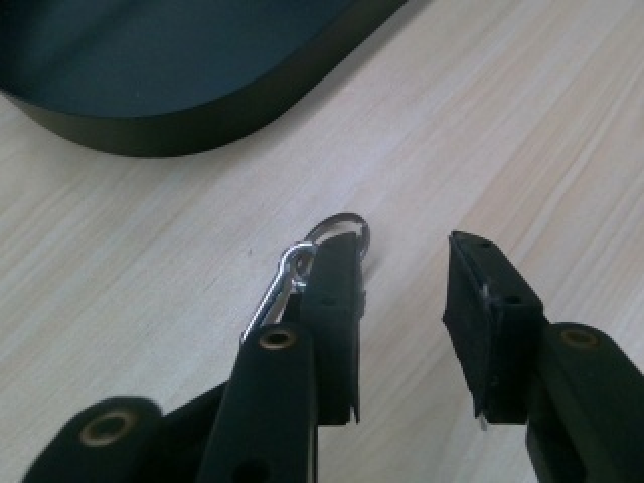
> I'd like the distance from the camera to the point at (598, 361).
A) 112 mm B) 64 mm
B)
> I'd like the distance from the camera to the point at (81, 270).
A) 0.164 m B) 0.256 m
A)
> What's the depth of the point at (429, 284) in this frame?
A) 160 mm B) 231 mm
A)
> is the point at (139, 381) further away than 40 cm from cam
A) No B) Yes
A)
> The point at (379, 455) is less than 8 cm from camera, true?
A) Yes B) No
B)
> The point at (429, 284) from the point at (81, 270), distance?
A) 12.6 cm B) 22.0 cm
A)
